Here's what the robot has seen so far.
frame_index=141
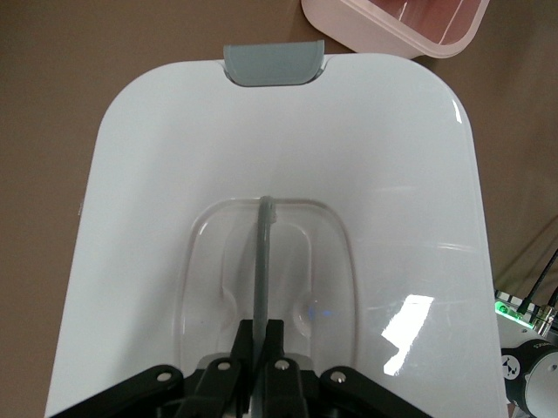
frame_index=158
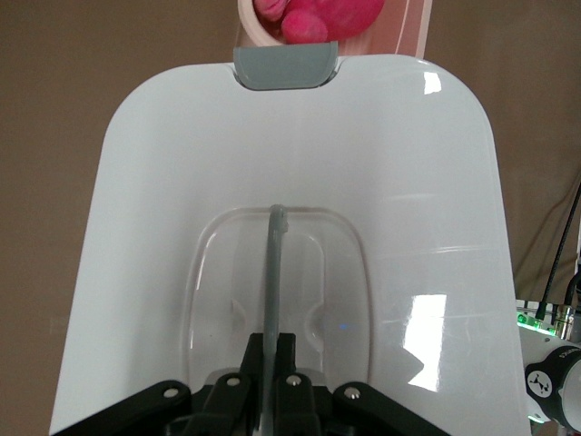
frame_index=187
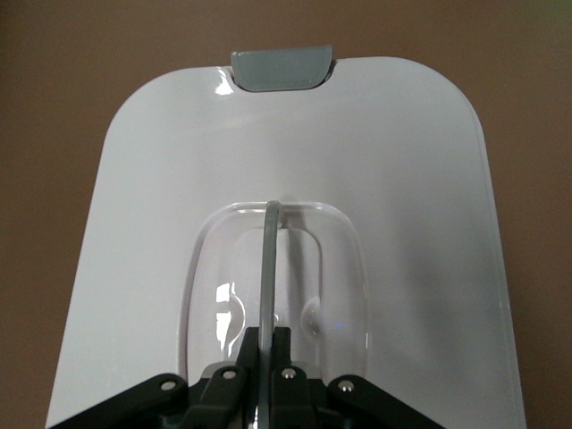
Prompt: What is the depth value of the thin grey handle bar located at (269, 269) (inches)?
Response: Approx. 6.7 inches

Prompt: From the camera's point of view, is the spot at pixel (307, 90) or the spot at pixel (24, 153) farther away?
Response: The spot at pixel (24, 153)

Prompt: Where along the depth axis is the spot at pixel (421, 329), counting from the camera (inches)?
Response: Approx. 7.0 inches

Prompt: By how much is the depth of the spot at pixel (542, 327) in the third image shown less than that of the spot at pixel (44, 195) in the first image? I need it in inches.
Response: 5.0 inches

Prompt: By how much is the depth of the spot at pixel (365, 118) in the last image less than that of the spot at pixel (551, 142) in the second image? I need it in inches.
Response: 19.2 inches

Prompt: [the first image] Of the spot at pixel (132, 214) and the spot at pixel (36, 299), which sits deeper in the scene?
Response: The spot at pixel (36, 299)

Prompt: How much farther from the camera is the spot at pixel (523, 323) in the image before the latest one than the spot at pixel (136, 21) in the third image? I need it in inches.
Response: 6.3 inches

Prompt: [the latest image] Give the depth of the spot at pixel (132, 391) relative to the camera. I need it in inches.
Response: Approx. 4.2 inches

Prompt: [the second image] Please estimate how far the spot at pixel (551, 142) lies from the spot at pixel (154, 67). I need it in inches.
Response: Approx. 29.5 inches

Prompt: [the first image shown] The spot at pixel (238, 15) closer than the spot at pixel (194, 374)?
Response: No

